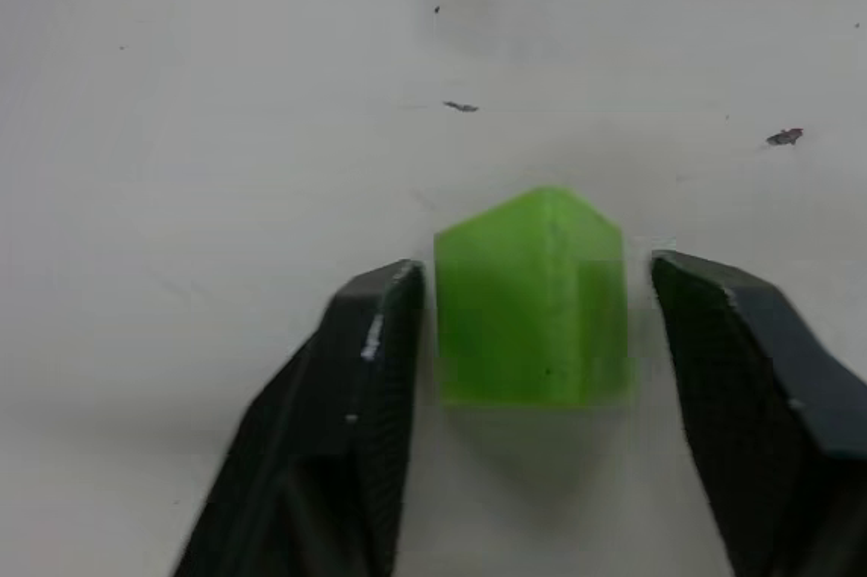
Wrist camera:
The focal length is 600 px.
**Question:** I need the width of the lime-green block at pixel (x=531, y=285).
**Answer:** ~3.1 centimetres

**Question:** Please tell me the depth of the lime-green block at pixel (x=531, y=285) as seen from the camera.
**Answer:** ~8.6 centimetres

